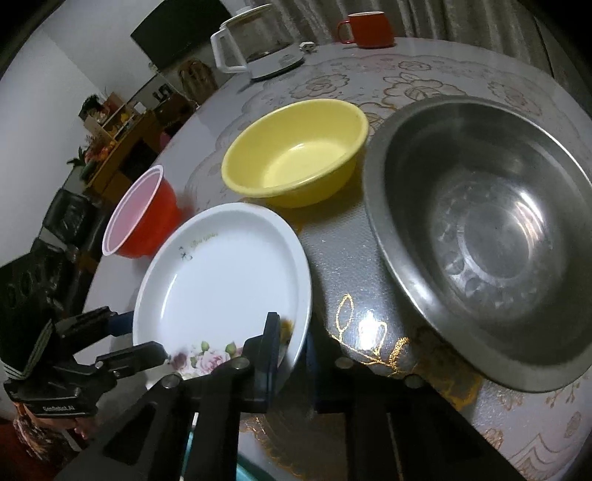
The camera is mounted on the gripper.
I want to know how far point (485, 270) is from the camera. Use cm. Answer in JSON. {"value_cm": 10.3}
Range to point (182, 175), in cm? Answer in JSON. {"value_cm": 29.5}
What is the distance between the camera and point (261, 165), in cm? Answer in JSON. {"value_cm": 19.9}
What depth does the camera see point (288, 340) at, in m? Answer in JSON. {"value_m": 0.121}
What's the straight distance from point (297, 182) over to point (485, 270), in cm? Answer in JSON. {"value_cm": 13.2}
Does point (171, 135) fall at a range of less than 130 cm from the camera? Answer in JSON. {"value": false}
